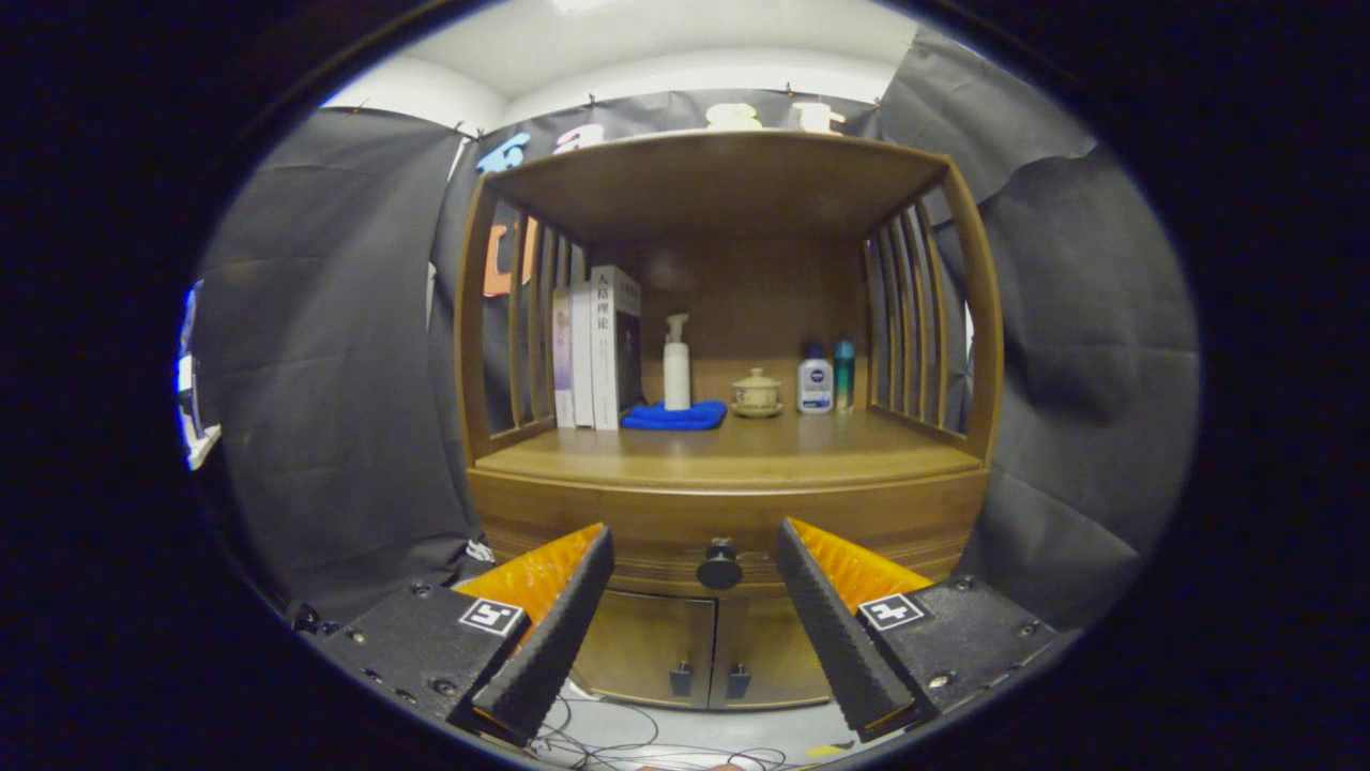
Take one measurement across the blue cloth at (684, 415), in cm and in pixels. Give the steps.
True size ≈ 14.0 cm
Edge pixels: (627, 415), (724, 415)
Apparent size = 724 - 627 = 97 px
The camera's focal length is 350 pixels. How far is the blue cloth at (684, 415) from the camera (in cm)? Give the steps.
Distance from the camera = focal length × true size / apparent size = 350 × 14.0 / 97 = 50.5 cm
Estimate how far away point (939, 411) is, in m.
0.342
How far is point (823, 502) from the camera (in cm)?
25.8
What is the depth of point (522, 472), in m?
0.302
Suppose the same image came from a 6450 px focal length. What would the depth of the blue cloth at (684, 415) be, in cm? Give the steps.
Distance from the camera = focal length × true size / apparent size = 6450 × 14.0 / 97 = 930.9 cm
